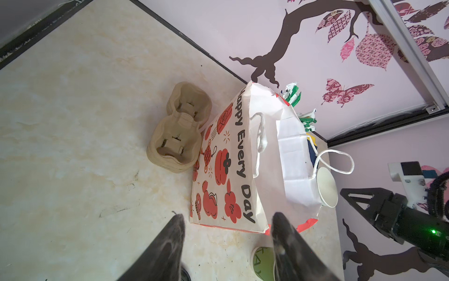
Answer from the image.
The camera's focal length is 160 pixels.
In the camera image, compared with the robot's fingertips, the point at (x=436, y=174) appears higher.
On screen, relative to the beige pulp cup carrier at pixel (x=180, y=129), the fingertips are lower.
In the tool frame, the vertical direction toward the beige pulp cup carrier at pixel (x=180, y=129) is down.
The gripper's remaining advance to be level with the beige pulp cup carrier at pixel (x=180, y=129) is 279 mm.
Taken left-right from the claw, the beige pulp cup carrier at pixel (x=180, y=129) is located 107 mm left.
